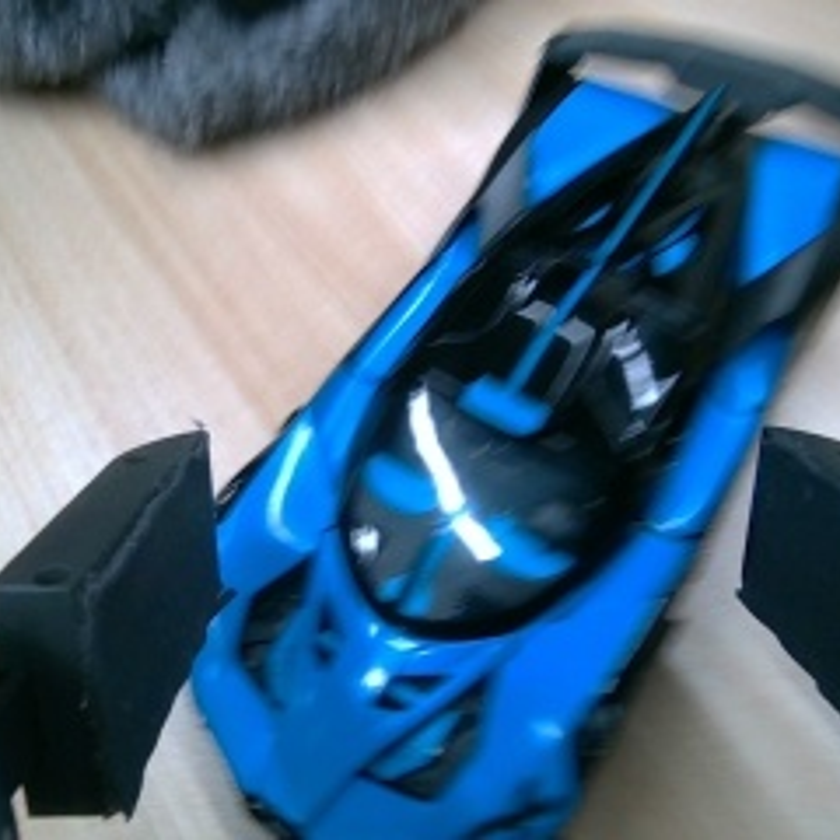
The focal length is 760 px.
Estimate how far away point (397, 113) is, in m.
0.192
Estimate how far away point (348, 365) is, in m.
0.135
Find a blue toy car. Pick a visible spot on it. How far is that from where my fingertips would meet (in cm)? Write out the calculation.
Where the fingertips would meet: at (475, 464), depth ≈ 11.2 cm
Blue toy car: at (463, 516), depth ≈ 11.7 cm
Forward = object depth - fingertip depth = 11.7 - 11.2 = 0.5 cm
Right of the fingertips ≈ -0.1 cm
Down from the fingertips ≈ 0.8 cm
Total distance = sqrt(forward^2 + right^2 + down^2) = sqrt(0.5^2 + (-0.1)^2 + 0.8^2) = 0.9 cm
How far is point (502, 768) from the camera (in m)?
0.105
